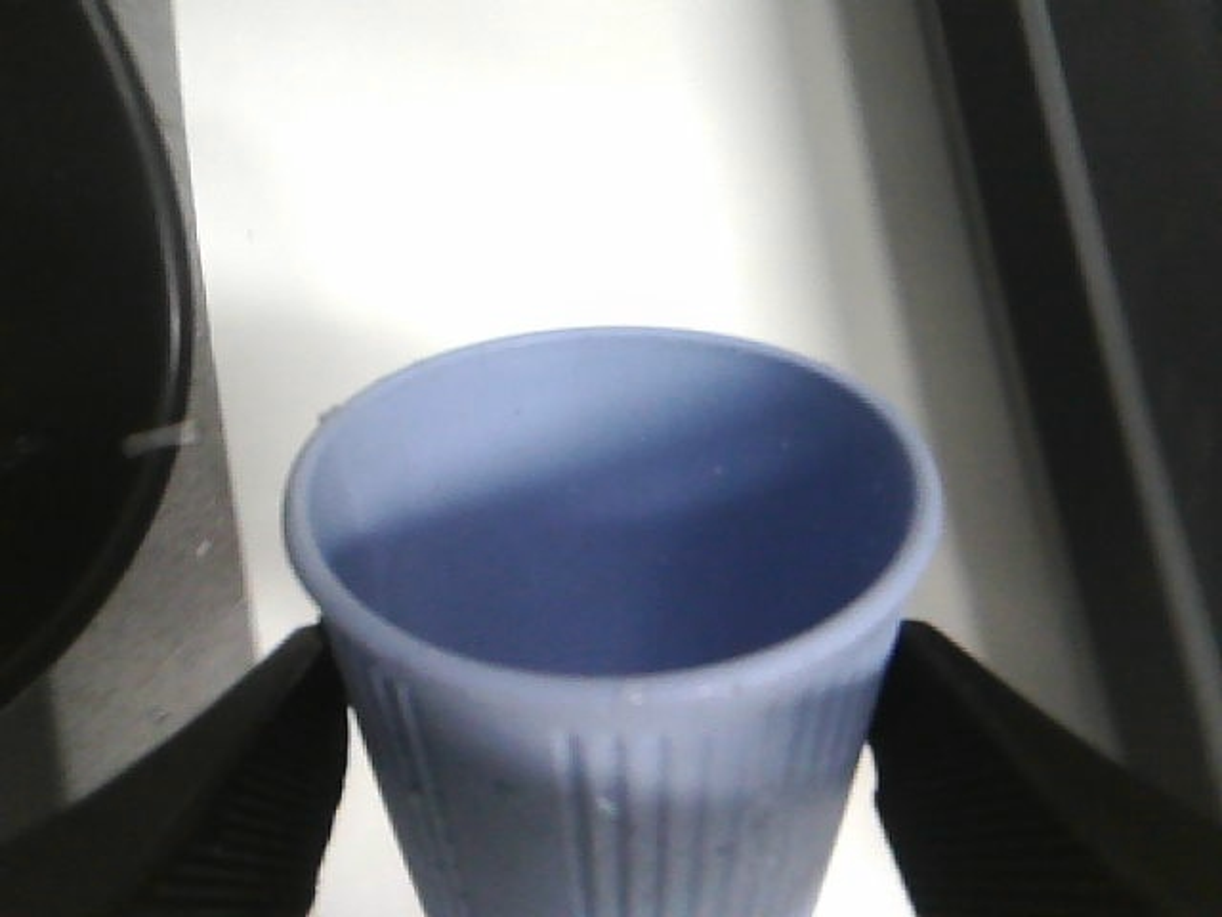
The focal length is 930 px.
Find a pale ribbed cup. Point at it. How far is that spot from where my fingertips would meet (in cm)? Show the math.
Where the fingertips would meet: at (624, 692), depth ≈ 11.7 cm
Pale ribbed cup: at (608, 562), depth ≈ 15.2 cm
Ahead = object depth - fingertip depth = 15.2 - 11.7 = 3.5 cm
Right of the fingertips ≈ -0.2 cm
Down from the fingertips ≈ -1.2 cm
Straight-line distance = √(ahead² + right² + down²) = √(3.5² + (-0.2)² + (-1.2)²) = 3.7 cm
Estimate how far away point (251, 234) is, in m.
0.404
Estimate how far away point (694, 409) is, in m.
0.142
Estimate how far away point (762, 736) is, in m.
0.085
